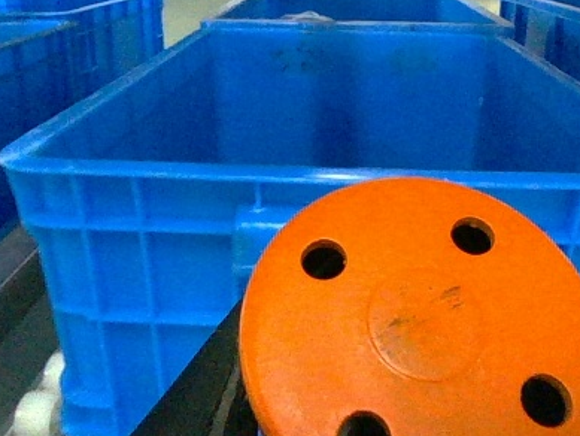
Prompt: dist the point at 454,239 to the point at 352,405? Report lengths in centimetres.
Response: I'd say 2.3 cm.

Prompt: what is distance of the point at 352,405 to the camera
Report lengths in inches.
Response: Around 2.5 in.

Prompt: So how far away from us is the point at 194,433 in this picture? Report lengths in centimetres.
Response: Somewhere near 6.6 cm.

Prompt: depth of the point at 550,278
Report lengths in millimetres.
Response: The depth is 68 mm.

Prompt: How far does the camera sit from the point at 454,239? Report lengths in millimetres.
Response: That's 73 mm.

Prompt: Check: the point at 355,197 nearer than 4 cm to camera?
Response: No

